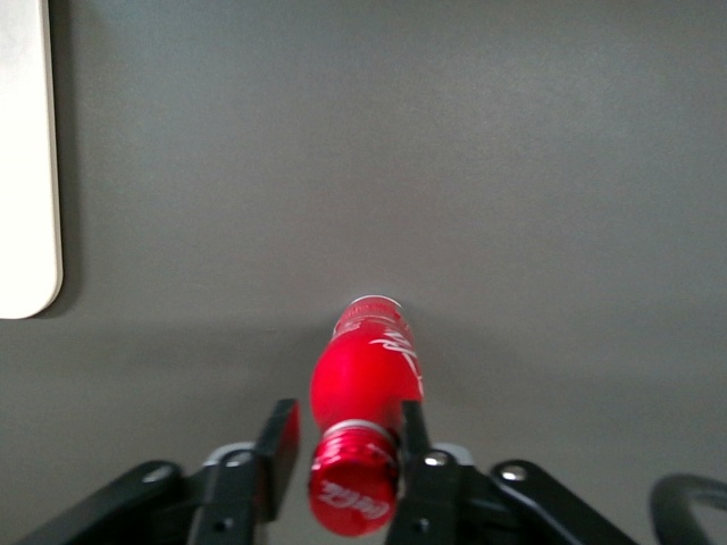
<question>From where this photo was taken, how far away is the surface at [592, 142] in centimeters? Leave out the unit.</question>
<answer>28.6</answer>
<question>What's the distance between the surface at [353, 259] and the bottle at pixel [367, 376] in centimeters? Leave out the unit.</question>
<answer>14.1</answer>
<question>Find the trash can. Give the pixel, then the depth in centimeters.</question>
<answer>no trash can in this image</answer>
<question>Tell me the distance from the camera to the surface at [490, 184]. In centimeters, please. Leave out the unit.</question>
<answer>29.1</answer>
